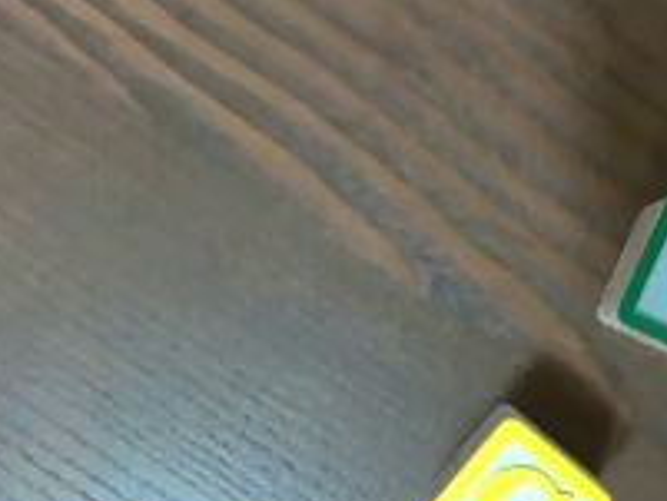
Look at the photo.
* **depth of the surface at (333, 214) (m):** 0.261
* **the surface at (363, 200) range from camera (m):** 0.261
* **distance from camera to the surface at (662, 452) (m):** 0.250
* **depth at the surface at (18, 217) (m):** 0.268
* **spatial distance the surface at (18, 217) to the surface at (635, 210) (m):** 0.140
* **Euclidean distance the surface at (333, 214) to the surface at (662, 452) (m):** 0.097
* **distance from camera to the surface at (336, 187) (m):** 0.261
